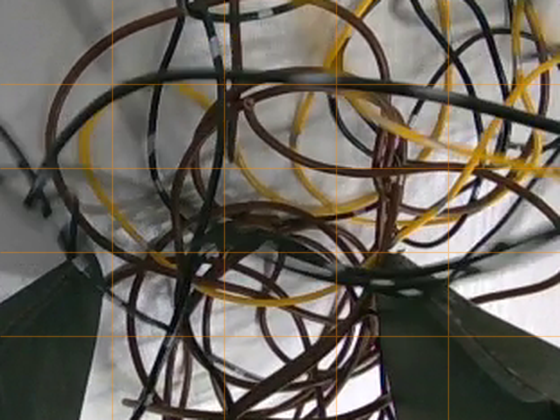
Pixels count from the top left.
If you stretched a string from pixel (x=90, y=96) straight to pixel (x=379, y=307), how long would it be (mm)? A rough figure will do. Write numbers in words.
Seventy-five millimetres.
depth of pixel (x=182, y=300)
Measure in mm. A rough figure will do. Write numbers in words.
One hundred fifty-two millimetres.
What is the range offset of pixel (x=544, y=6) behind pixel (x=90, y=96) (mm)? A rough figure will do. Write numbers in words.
Forty-one millimetres.
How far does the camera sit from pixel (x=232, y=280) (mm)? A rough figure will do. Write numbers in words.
One hundred sixty-five millimetres.
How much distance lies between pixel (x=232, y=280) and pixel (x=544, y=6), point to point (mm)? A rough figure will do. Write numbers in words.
Ninety-nine millimetres.
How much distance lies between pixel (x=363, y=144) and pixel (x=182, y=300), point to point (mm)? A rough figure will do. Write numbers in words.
Fifty-five millimetres.
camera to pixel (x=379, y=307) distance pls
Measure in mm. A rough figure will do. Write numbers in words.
One hundred fifty-two millimetres.
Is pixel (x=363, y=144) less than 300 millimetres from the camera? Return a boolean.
True
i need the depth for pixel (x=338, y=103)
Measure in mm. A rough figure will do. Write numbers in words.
One hundred fifty-four millimetres.
